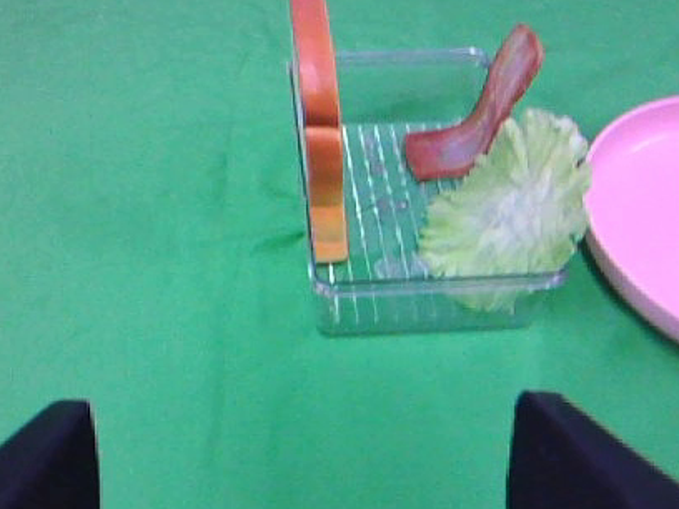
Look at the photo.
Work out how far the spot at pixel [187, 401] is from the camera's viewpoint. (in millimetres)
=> 417 millimetres.
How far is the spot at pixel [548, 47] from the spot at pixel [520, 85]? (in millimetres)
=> 163 millimetres.
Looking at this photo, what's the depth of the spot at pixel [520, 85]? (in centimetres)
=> 49.0 centimetres.
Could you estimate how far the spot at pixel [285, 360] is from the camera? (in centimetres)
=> 43.7 centimetres.
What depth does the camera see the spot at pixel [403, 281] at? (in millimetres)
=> 414 millimetres.
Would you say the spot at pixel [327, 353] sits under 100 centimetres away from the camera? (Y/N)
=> Y.
